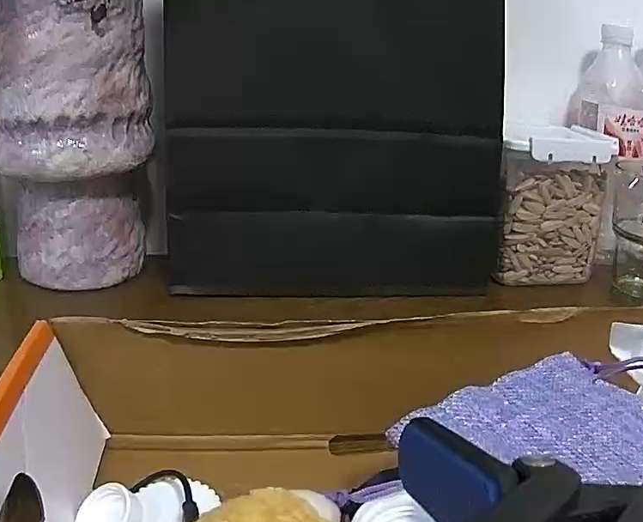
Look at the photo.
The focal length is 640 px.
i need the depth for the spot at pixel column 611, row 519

0.088 m

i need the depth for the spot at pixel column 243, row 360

0.289 m

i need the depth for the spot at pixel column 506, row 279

0.525 m

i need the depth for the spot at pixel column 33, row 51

0.402 m

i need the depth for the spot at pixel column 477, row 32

0.440 m

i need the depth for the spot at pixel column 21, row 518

0.190 m

